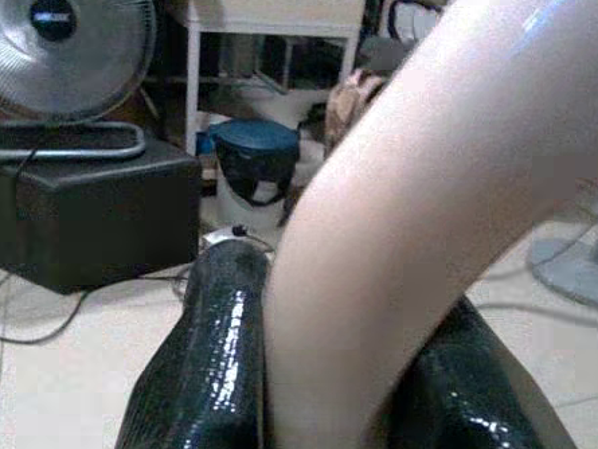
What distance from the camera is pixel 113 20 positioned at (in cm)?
108.6

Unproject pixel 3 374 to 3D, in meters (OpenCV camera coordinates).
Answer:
(-0.540, 0.274, 0.960)

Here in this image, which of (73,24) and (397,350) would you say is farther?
(73,24)

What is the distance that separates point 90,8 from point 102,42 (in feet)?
0.213

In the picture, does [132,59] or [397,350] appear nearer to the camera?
[397,350]

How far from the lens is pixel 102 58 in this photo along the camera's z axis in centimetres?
109.3

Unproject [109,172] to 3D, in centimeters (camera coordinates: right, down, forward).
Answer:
(-38.9, -10.6, 110.1)

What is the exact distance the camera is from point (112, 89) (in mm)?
1128

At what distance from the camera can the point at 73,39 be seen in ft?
3.453

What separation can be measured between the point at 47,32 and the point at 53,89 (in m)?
0.107

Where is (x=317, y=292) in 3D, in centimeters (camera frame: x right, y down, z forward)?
(0.2, 0.8, 6.2)

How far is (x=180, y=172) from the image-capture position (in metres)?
1.200

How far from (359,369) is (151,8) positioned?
120.6 centimetres

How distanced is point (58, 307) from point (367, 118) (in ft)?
3.917

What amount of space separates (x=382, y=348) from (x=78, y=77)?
1158 mm

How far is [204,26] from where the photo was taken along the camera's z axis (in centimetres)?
135.7

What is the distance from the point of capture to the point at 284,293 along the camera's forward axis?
0.065m

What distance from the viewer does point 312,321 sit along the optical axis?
0.207 ft

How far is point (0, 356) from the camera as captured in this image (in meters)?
0.993
